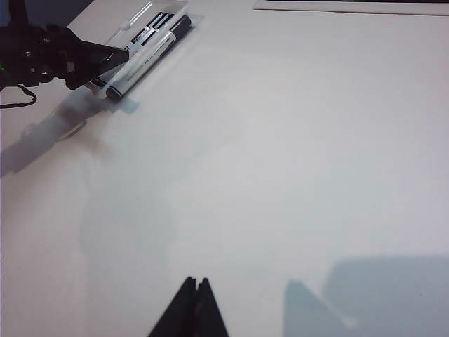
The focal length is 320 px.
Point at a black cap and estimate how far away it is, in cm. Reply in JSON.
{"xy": [181, 27], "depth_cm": 42.9}
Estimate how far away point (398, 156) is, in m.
0.210
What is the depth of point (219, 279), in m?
0.219
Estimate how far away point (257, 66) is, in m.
0.330
